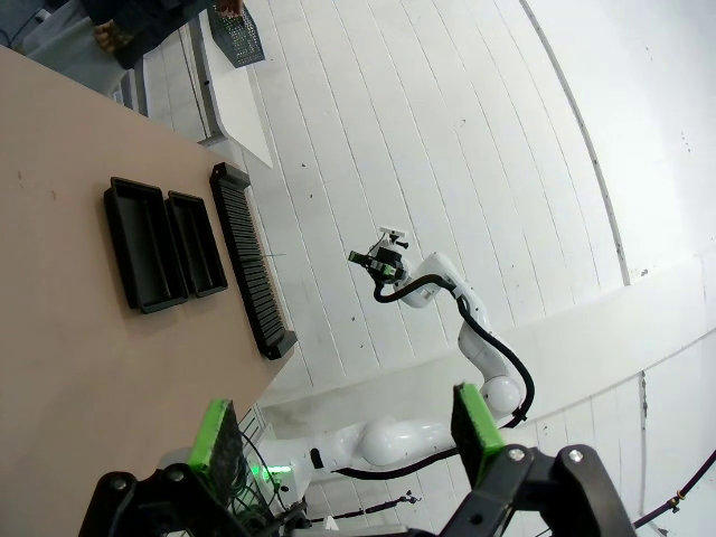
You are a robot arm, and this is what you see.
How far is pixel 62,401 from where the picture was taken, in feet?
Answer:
1.0 feet.
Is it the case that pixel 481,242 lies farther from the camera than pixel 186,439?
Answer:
Yes.
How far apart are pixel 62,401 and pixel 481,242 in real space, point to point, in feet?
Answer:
6.5 feet.
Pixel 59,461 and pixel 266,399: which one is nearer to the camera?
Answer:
Pixel 59,461.
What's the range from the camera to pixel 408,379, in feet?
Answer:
6.7 feet.
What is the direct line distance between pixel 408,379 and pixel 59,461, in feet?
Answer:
6.2 feet.
